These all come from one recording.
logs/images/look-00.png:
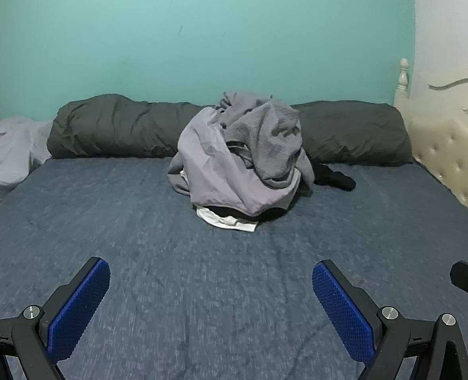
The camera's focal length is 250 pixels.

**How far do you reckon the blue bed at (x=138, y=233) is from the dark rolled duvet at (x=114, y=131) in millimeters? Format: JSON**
{"answer_mm": 514}

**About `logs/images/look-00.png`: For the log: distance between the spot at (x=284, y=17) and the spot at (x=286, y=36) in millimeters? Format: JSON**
{"answer_mm": 102}

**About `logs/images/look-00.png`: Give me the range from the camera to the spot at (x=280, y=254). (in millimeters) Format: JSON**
{"answer_mm": 587}

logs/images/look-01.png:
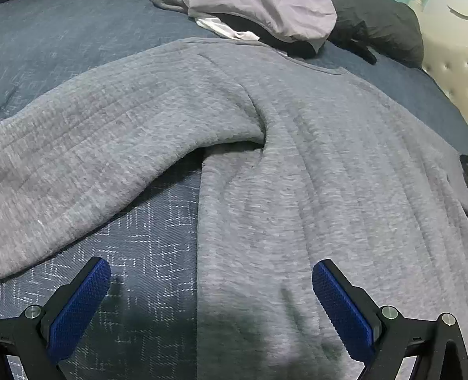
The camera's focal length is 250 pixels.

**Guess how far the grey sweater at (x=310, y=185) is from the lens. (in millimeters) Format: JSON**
{"answer_mm": 196}

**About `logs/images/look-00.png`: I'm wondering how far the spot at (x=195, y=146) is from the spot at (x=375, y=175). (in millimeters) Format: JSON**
{"answer_mm": 792}

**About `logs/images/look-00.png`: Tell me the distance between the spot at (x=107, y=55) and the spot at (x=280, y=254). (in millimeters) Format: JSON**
{"answer_mm": 1224}

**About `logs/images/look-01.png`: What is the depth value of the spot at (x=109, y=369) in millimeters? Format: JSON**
{"answer_mm": 89}

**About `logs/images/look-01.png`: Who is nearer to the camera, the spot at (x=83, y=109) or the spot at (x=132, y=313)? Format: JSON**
{"answer": "spot at (x=132, y=313)"}

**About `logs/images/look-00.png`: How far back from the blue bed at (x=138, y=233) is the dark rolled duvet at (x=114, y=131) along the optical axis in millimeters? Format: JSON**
{"answer_mm": 286}

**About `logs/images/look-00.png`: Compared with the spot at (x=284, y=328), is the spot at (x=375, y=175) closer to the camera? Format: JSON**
{"answer": false}

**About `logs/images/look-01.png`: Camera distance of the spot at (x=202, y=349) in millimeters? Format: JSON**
{"answer_mm": 102}

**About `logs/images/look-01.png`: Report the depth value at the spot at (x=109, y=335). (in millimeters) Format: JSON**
{"answer_mm": 100}

